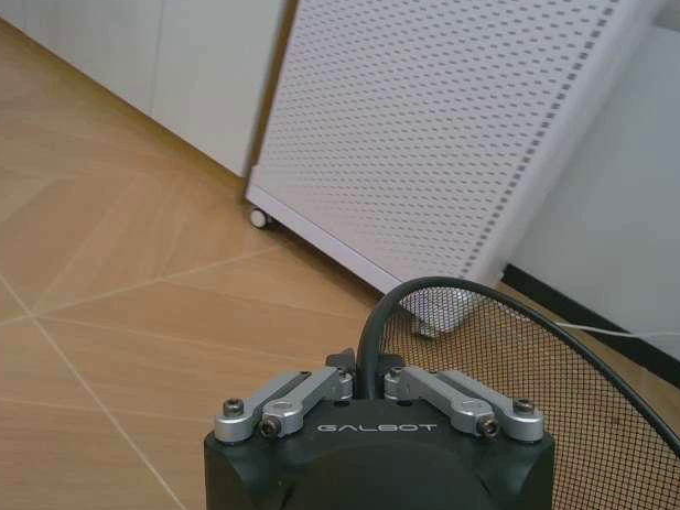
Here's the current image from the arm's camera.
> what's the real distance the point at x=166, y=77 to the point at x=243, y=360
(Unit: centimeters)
85.5
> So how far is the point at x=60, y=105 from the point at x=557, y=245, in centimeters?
144.9
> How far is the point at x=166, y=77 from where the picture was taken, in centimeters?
114.7
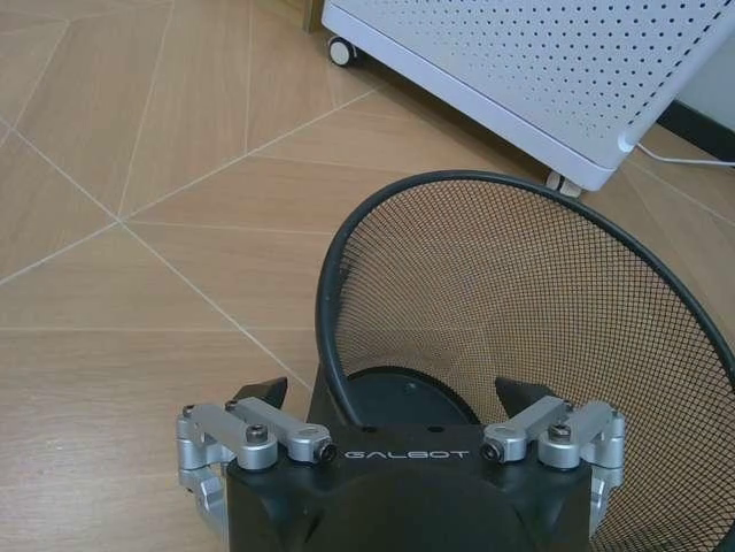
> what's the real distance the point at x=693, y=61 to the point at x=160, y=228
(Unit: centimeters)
65.9
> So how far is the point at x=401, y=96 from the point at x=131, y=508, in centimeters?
74.3
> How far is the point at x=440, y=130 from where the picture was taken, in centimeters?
79.0
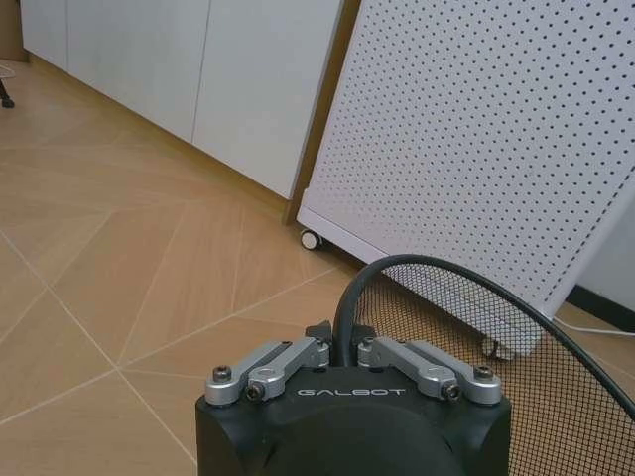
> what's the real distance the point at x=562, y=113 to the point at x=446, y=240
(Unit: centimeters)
26.8
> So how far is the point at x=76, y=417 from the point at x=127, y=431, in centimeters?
5.7
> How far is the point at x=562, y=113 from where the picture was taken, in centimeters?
57.5
